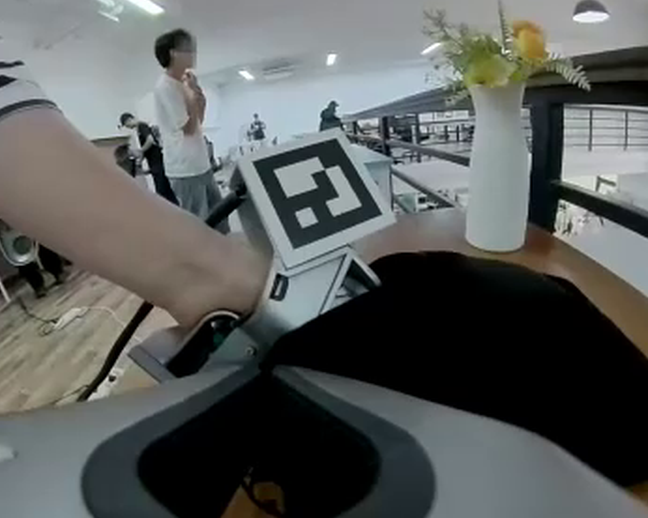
- how about pixel column 150, row 64, is it farther than 2 metres from the camera
(Y/N)
= Y
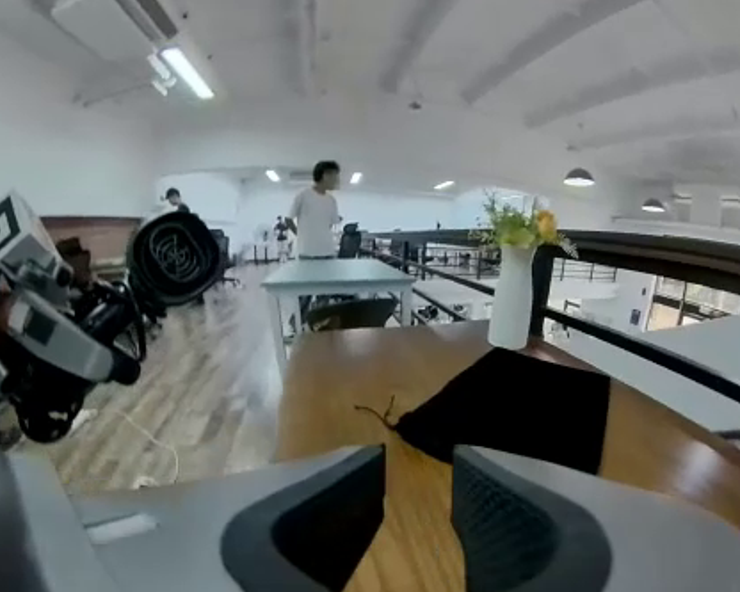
- how about the bag at column 522, row 404, is it farther than 0.8 metres from the camera
(Y/N)
= N
